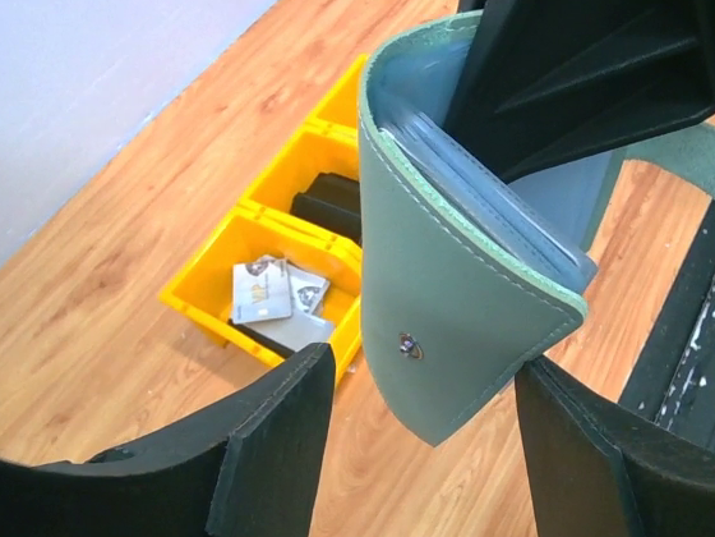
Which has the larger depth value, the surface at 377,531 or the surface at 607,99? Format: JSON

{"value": "surface at 377,531"}

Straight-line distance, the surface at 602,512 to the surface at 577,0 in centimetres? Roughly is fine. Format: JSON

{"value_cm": 10}

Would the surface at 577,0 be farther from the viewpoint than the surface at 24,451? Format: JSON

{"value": false}

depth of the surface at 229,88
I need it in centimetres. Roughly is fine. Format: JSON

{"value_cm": 81}

